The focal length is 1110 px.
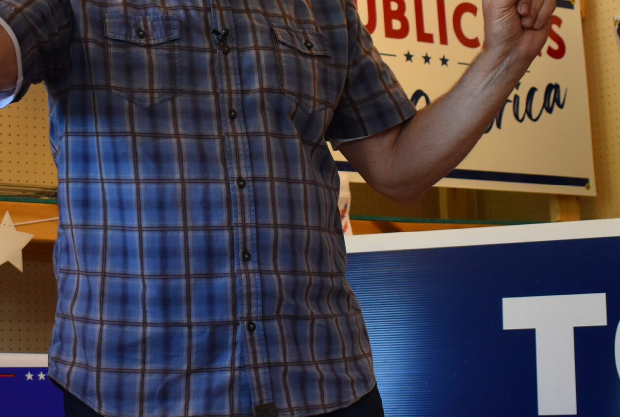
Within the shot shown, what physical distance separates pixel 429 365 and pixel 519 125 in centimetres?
223

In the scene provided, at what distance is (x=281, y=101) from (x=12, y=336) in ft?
10.9

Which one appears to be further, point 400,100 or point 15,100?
point 400,100

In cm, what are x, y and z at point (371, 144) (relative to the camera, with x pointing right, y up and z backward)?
(8, 8, -142)

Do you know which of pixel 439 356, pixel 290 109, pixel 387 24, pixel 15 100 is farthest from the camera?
pixel 387 24

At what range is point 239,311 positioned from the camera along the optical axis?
1127 millimetres

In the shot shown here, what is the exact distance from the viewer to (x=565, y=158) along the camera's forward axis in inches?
177

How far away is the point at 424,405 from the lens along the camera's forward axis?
7.65ft

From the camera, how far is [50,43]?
111 centimetres

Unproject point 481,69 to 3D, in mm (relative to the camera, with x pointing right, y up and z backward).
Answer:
(206, 168, -1342)

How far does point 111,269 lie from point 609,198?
3.91 m

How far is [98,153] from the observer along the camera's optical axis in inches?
44.8

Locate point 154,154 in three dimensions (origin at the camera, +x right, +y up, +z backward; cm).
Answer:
(-16, 6, -114)

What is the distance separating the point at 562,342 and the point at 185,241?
131 cm

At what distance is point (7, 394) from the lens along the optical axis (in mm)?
3388

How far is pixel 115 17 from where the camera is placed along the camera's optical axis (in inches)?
46.3

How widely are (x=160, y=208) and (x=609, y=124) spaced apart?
12.8 ft

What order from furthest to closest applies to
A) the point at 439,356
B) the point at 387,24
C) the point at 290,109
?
1. the point at 387,24
2. the point at 439,356
3. the point at 290,109

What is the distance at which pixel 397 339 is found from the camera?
7.85ft

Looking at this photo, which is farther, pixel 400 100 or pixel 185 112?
pixel 400 100

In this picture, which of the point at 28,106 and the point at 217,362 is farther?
the point at 28,106

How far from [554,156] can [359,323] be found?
336 centimetres

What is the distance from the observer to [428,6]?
167 inches
